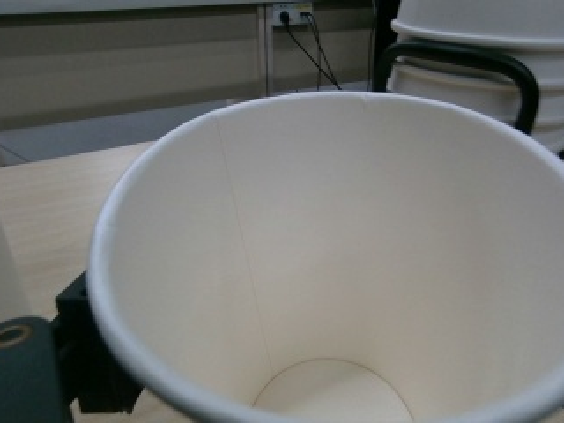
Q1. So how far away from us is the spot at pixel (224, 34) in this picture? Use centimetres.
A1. 147 cm.

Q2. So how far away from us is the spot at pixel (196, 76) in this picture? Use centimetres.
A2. 151 cm.

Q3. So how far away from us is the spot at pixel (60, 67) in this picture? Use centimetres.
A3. 132 cm.

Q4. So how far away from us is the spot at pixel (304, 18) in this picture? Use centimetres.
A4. 154 cm.

